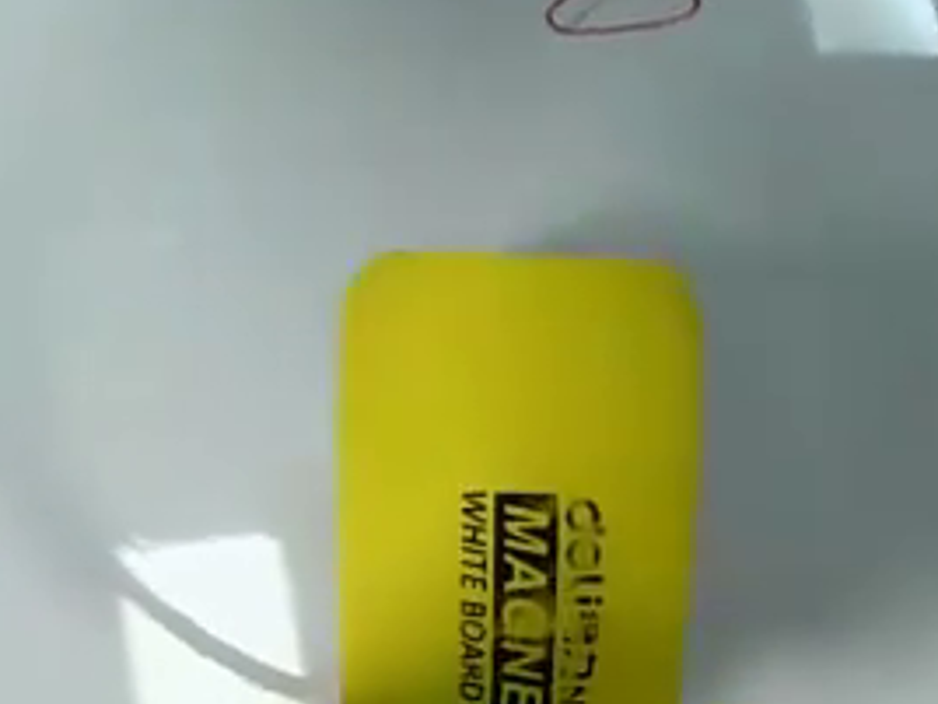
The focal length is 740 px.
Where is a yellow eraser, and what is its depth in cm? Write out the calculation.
Location: (523, 415)
Edge pixels: (341, 605), (687, 605)
Size in pixels = 687 - 341 = 346 px
True size ≈ 4.3 cm
Depth = focal length × true size / size in pixels = 740 × 4.3 / 346 = 9.2 cm
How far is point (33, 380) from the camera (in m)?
0.163
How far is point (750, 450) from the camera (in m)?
0.161
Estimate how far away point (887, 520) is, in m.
0.160
